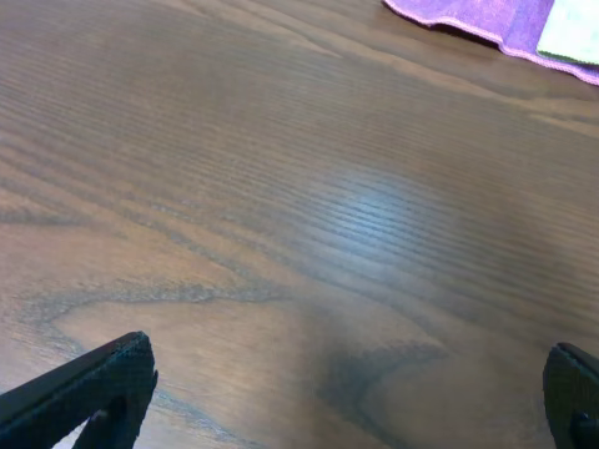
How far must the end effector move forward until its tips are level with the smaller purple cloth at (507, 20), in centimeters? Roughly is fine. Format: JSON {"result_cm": 27}
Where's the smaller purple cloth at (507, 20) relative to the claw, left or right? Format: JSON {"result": "right"}
